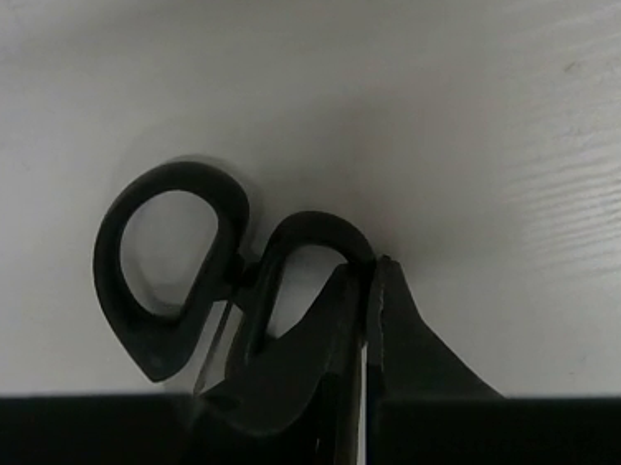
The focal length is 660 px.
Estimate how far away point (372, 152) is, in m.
0.144
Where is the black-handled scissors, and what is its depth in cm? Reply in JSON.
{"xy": [157, 340], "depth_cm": 16.0}
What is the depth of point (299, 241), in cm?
14.6
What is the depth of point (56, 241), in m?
0.163
